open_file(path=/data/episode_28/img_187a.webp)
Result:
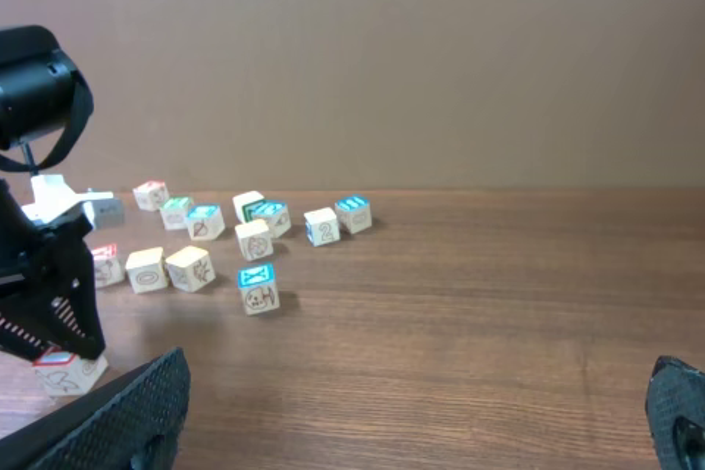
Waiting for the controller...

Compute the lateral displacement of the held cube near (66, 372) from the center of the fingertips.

Left 25.0 centimeters.

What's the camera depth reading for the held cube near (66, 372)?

33.3 centimeters.

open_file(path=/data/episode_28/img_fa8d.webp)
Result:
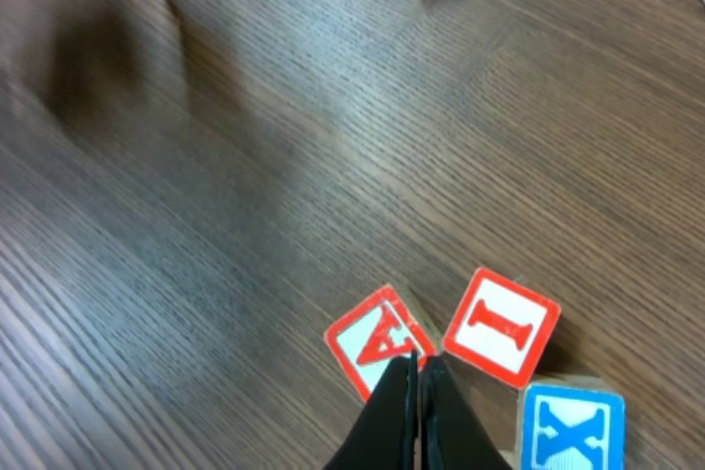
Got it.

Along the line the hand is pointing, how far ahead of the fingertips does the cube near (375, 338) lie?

5.4 centimeters.

